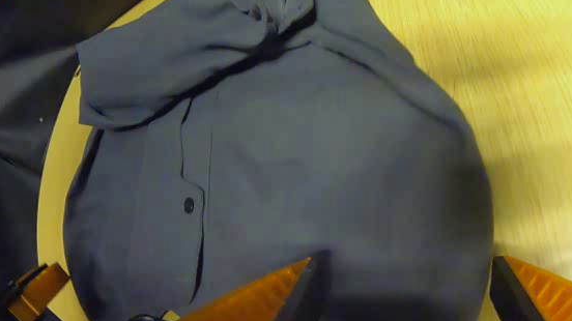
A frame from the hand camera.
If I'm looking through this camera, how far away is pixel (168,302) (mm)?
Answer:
Approximately 245 millimeters.
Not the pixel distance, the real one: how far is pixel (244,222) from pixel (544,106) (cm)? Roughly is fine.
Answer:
My estimate is 21 centimeters.
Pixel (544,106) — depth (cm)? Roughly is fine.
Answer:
Looks like 14 centimeters.
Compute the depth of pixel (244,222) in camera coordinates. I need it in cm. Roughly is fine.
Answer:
I'd estimate 23 centimeters.
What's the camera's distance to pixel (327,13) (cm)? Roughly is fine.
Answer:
I'd say 24 centimeters.
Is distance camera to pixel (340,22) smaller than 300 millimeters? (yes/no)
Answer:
yes
